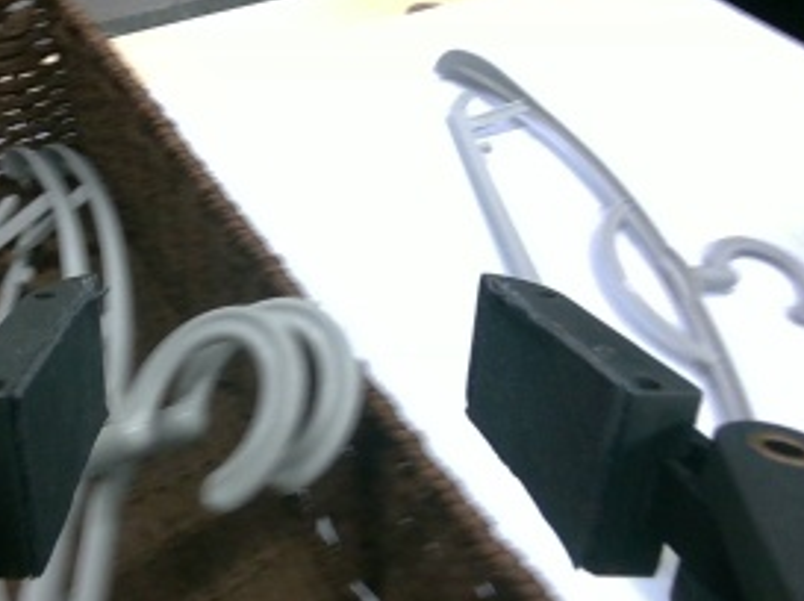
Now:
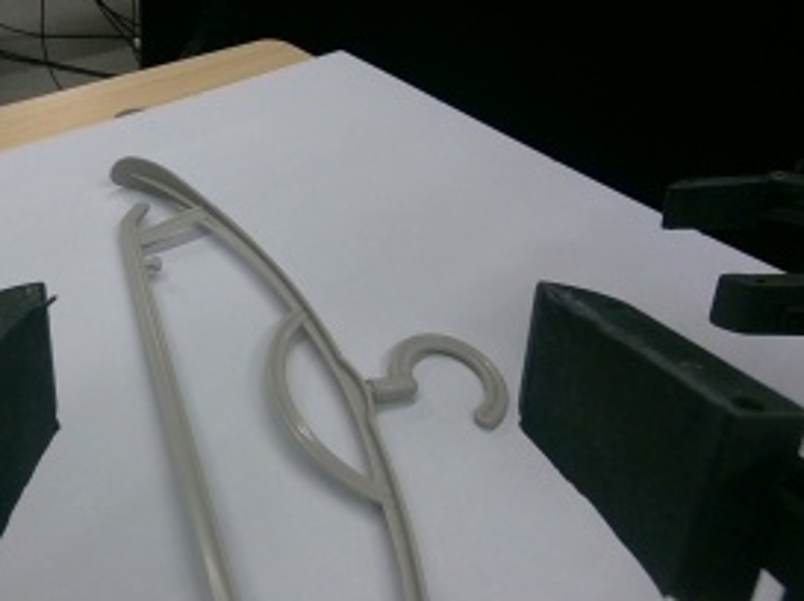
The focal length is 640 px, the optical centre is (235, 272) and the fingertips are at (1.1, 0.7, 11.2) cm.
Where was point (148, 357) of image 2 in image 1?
[493, 223]
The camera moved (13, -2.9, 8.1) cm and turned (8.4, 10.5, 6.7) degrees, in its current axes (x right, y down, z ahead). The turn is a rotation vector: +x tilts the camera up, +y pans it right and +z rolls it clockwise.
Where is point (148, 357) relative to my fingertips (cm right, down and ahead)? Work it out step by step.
In image 1: (493, 223)
Lens distortion: small
Corrected for the turn = (493, 223) rotated by (-8.4, -10.5, -6.7) degrees = (363, 296)
Parallax in x = 363 - 148 = 215 px
Pixels from centre = 363 - 235 = 128 px
Depth = (focal length · move right - pixels from centre · move ahead) / parallax = (640 · 13 - 128 · 8.1) / 215 = (8320 - 1036.8) / 215 = 7283.2 / 215 = 33.9 cm
Right of the camera = (x - centre x) · depth / focal length = (148 - 235) · 33.9 / 640 = -4.6 cm
Down from the camera = (y - centre y) · depth / focal length = (357 - 272) · 33.9 / 640 = 4.5 cm
From the fingertips = (right, down, depth) - fingertips = (-4.6, 4.5, 33.9) - (1.1, 0.7, 11.2) = (-5.7, 3.8, 22.7) cm
Between the fingers? no
